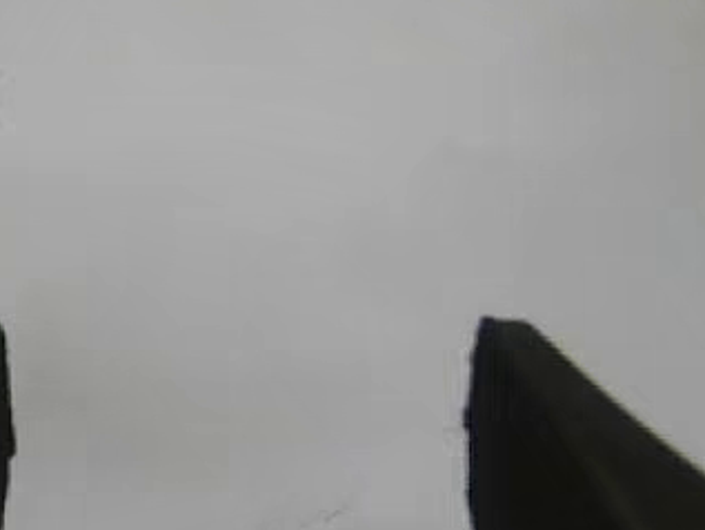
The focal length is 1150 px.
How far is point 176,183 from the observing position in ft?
1.320

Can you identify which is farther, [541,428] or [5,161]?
[5,161]

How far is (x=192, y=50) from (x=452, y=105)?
0.101 m

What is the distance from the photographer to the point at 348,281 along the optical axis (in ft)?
1.269

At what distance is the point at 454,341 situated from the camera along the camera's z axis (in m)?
0.378

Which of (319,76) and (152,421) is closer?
(152,421)

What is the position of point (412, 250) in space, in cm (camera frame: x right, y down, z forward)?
(2.0, -0.5, 39.3)

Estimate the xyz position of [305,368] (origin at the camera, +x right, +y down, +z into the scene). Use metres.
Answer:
(-0.015, 0.033, 0.371)

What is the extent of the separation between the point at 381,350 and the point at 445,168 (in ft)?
0.244

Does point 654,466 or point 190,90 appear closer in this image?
point 654,466

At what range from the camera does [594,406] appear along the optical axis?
0.106 m

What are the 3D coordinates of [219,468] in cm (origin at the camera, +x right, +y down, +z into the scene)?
(-4.1, 6.1, 35.5)

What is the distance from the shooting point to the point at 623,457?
0.319 ft

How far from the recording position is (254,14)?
1.447ft

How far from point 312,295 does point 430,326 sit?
4.0 cm

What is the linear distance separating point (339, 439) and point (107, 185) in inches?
4.78

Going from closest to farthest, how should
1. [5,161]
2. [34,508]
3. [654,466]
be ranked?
[654,466] → [34,508] → [5,161]

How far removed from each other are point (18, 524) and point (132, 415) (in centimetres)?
4.6

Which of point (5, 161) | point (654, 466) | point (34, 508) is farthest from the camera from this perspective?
point (5, 161)

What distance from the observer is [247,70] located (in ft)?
1.405

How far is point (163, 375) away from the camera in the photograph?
1.208 ft

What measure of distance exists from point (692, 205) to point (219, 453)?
18.2 centimetres

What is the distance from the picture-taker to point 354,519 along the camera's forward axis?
350 mm
